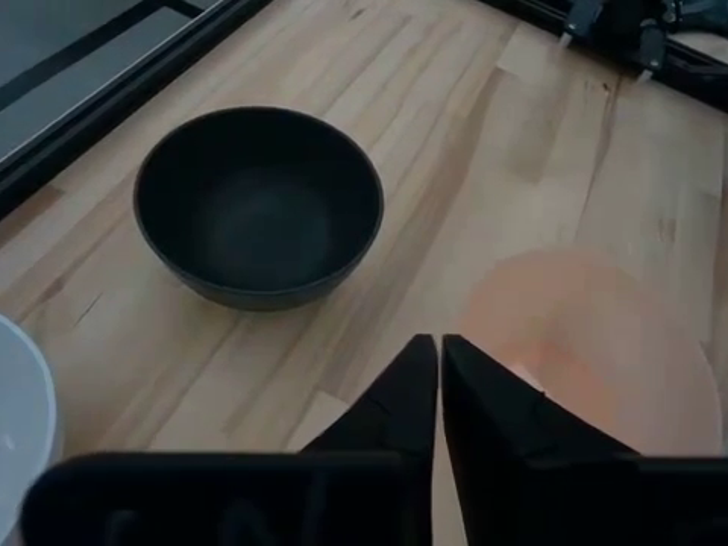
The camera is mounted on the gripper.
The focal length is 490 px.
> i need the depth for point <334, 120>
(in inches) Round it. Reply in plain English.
The distance from the camera to point <334, 120> is 18 in.
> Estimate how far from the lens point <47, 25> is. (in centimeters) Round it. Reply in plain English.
From the lens, point <47, 25> is about 188 cm away.
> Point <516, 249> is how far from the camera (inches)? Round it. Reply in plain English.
The depth of point <516, 249> is 16 in.
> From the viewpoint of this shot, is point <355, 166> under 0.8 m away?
Yep.
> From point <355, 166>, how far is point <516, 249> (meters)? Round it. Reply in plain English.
The direct distance between point <355, 166> and point <516, 249> works out to 0.16 m.
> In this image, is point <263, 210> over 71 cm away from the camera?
Nope.
